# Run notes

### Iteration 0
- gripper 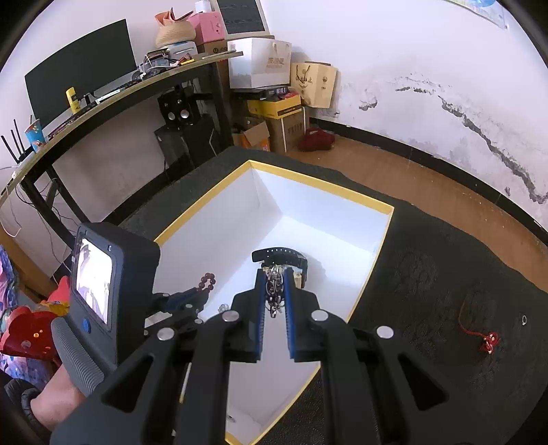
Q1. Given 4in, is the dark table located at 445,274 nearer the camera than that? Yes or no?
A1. no

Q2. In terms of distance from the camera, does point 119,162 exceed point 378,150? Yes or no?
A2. no


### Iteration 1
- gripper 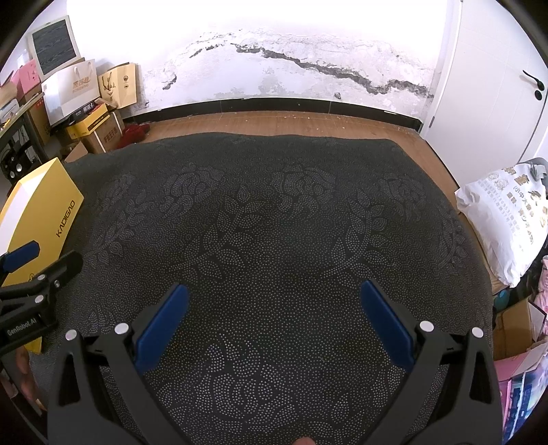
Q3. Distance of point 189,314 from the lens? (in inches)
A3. 7.2

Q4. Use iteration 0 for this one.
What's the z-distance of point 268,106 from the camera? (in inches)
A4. 44.9

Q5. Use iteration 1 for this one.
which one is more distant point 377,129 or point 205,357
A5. point 377,129

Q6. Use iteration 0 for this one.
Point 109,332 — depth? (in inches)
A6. 3.1

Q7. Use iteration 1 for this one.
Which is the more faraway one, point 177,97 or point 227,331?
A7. point 177,97

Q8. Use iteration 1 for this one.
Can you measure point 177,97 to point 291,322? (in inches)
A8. 65.9

